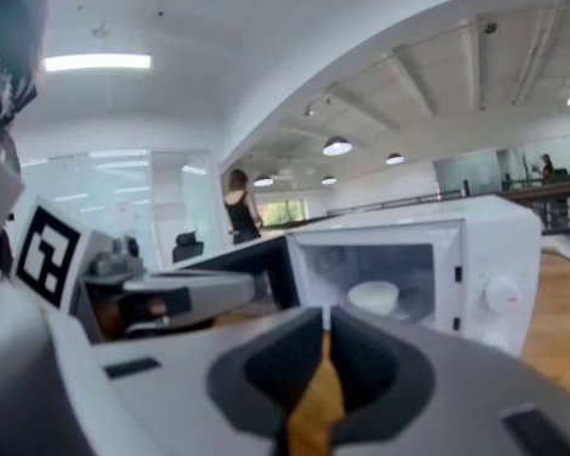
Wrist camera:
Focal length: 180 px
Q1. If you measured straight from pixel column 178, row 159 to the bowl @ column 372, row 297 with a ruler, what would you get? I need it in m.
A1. ~3.39 m

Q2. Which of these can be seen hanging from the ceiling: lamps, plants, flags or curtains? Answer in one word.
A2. Lamps

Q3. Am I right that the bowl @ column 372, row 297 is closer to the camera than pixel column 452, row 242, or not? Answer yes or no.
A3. No

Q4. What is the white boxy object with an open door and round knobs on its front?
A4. A microwave oven

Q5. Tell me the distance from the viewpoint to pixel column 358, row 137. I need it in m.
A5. ~4.81 m

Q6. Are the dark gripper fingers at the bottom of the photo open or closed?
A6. Nearly closed

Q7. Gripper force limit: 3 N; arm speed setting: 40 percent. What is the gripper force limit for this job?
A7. The gripper force limit is 3 N.

